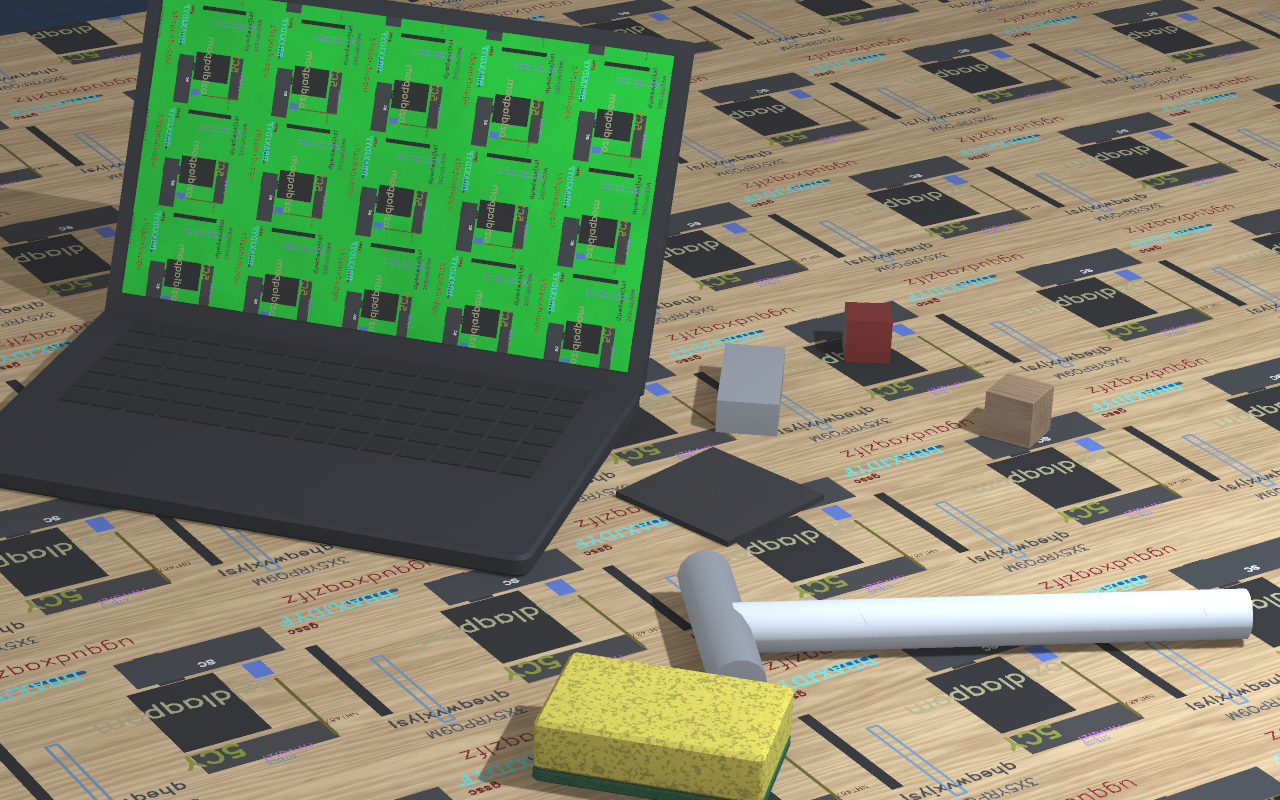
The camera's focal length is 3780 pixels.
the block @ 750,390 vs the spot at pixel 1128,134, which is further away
the spot at pixel 1128,134
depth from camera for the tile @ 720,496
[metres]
about 1.97 metres
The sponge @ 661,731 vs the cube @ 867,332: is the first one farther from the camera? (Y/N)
N
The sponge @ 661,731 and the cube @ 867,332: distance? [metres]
about 0.49 metres
